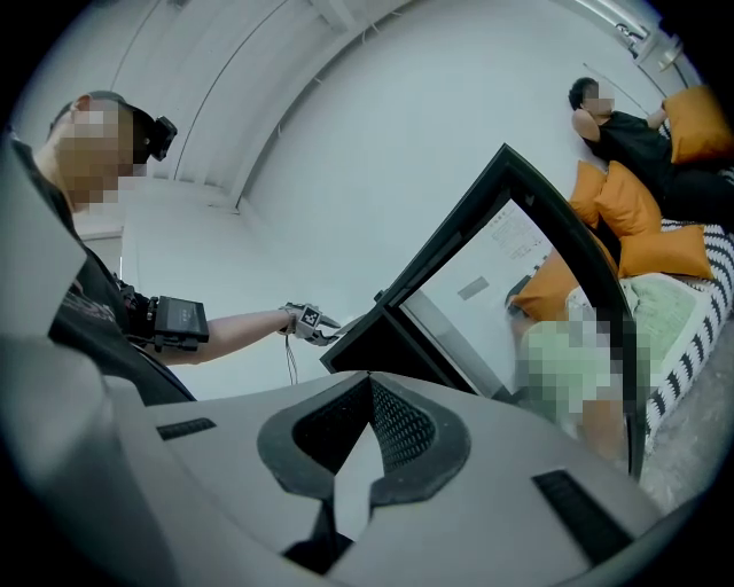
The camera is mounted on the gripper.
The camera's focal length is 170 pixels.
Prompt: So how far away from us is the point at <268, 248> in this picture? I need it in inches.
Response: 52.1 in

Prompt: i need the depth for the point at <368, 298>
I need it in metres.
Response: 1.033 m

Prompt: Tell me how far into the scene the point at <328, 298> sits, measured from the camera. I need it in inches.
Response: 44.6 in

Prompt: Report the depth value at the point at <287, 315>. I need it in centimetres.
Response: 45.1 cm

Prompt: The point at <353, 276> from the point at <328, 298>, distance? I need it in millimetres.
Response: 237 mm

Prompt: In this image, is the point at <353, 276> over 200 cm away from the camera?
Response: no

